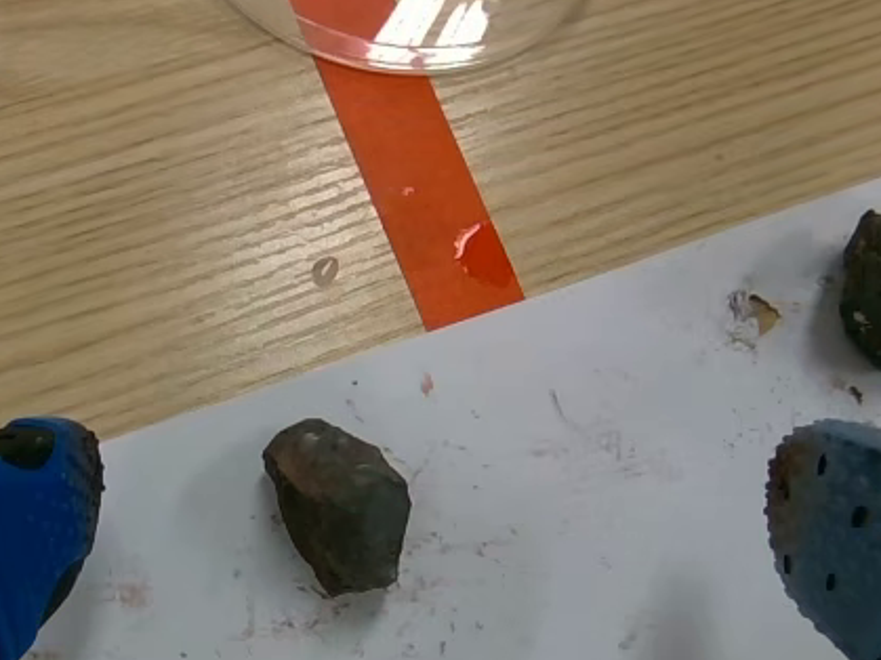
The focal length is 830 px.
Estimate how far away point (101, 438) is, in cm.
13.9
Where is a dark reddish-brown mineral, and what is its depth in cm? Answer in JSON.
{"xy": [343, 501], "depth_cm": 11.9}
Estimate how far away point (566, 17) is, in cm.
16.7
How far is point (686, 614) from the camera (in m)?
0.144
